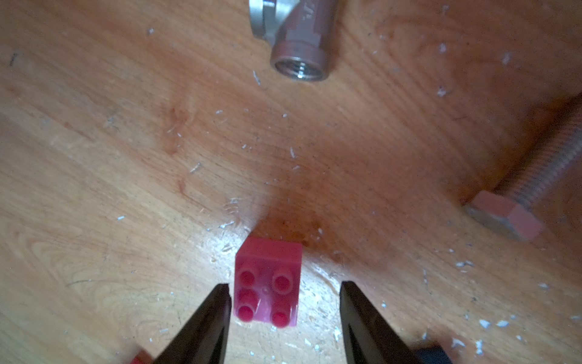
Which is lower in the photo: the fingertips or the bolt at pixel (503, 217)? The fingertips
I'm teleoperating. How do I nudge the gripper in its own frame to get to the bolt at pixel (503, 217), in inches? 3.5 inches right, then 1.5 inches up, then 0.2 inches forward
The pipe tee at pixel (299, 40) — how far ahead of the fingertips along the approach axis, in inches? 1.2 inches
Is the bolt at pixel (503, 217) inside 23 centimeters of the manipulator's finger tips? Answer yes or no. Yes
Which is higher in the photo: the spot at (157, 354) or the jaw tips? The jaw tips
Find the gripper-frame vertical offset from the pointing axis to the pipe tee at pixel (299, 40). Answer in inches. 3.8 inches up
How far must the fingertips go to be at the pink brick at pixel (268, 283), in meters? 0.011 meters
